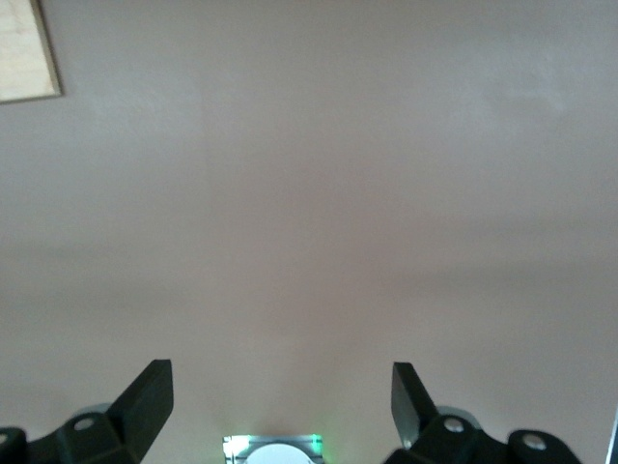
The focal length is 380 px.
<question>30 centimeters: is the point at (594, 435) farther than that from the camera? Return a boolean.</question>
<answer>True</answer>
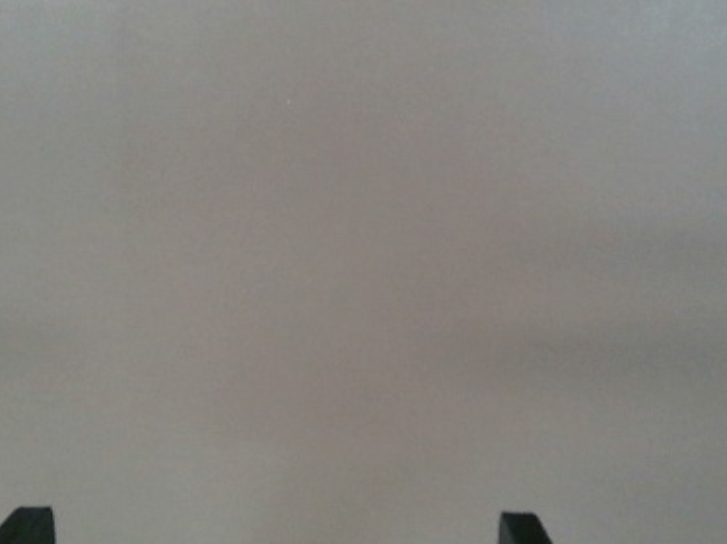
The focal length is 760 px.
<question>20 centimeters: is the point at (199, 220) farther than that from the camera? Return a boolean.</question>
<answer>True</answer>
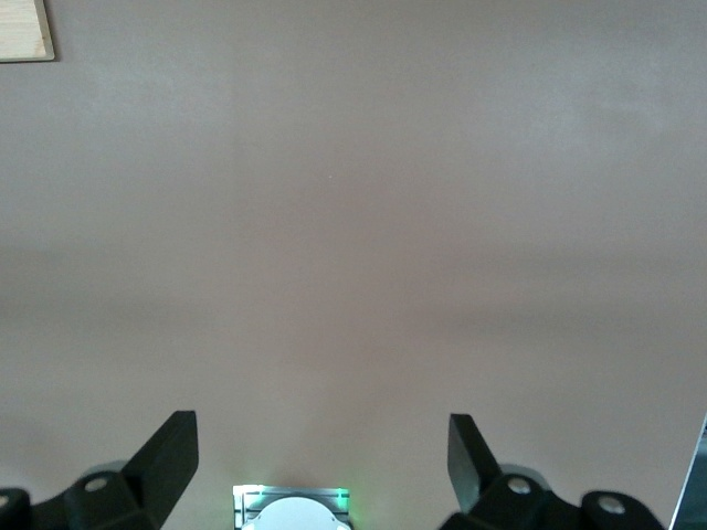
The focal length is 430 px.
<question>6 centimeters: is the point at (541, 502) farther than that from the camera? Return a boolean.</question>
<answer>True</answer>
